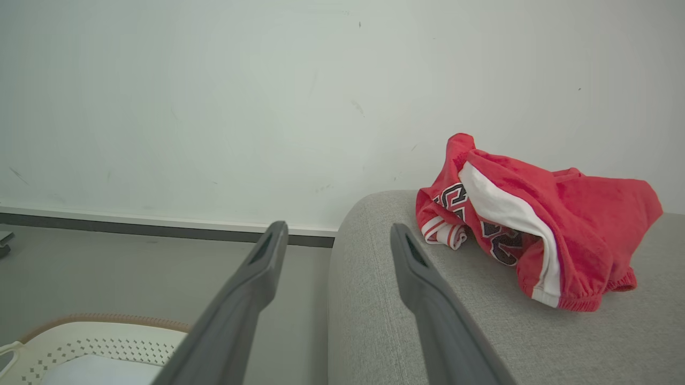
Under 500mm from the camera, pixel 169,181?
Nope.
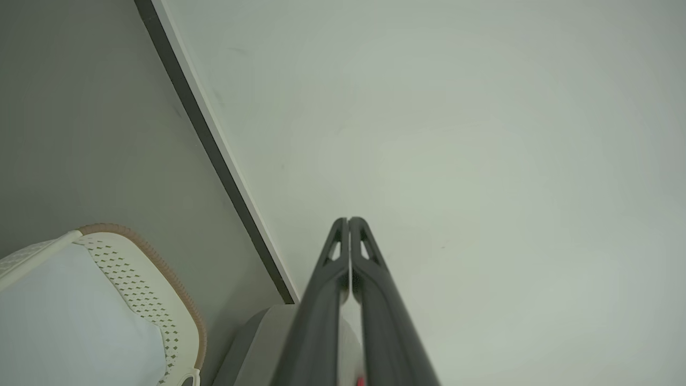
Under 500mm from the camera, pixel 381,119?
Nope.
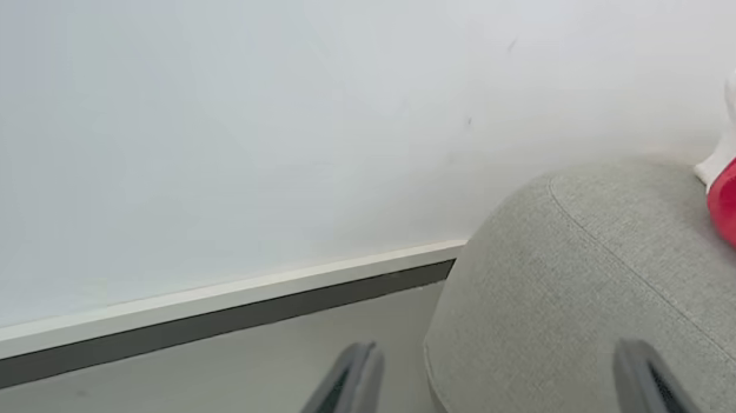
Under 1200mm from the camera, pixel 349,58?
Yep.
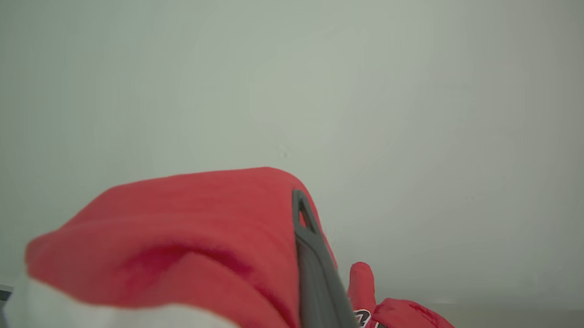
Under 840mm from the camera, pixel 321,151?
Yep.
